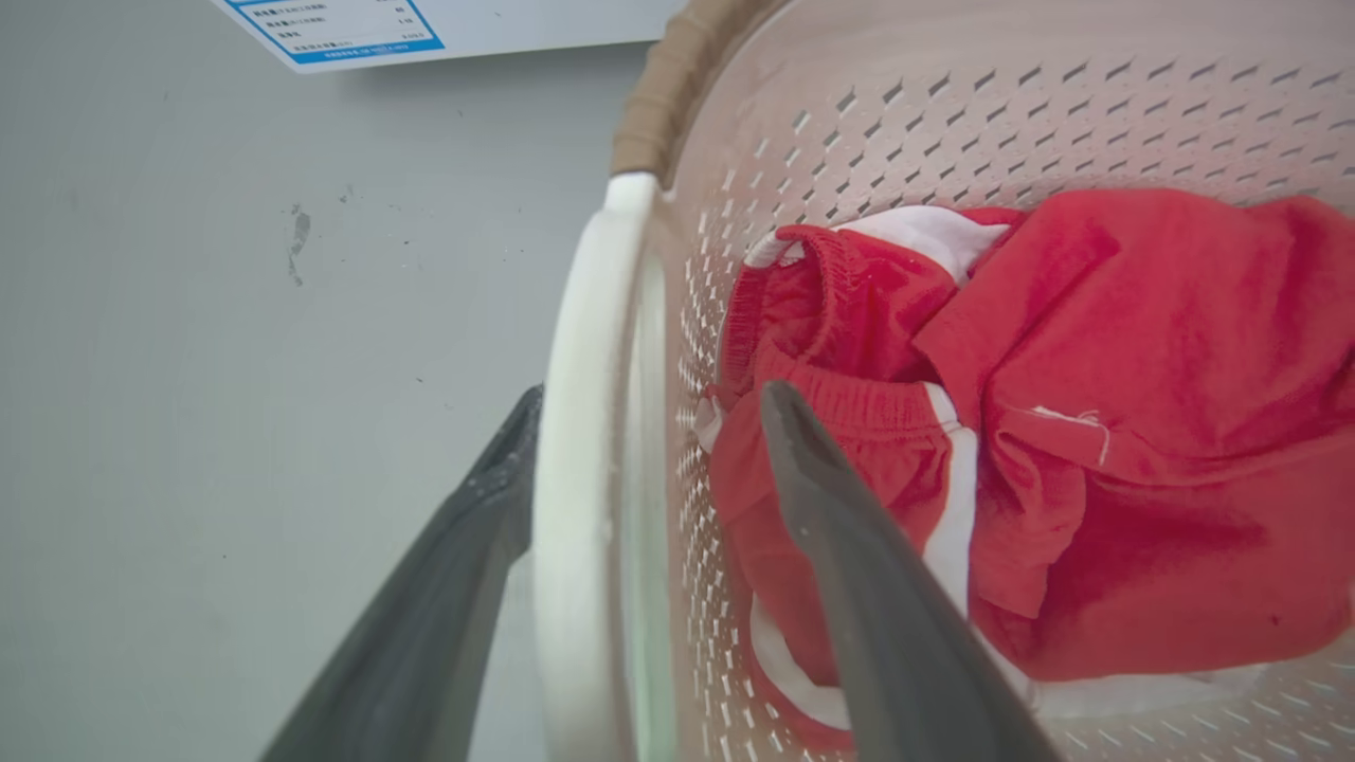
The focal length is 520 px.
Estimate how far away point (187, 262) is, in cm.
25.4
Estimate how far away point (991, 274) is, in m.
0.19
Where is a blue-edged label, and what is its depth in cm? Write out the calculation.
Pixel: (322, 30)
Edge pixels: (260, 32), (434, 32)
Size in the image = 434 - 260 = 174 px
Physical size ≈ 6.7 cm
Distance from the camera = focal length * physical size / size in the image = 520 * 6.7 / 174 = 20.0 cm
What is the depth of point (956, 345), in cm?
18.5
